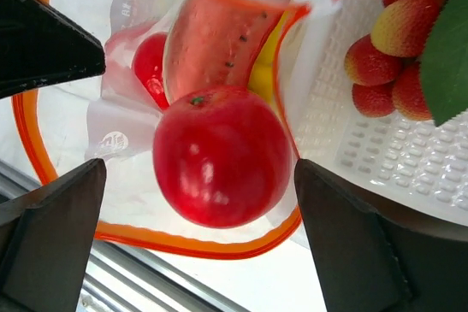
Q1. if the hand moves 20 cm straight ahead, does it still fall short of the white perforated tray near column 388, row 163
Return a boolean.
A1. False

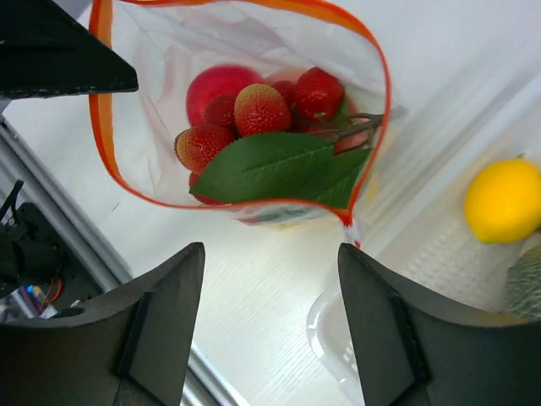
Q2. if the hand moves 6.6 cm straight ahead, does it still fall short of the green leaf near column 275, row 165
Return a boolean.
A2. False

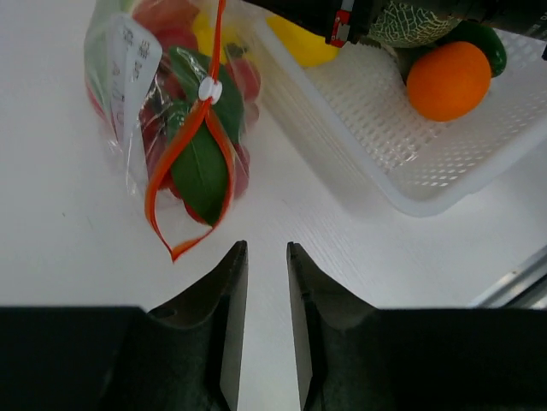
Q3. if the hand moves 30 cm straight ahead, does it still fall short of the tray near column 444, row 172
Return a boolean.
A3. False

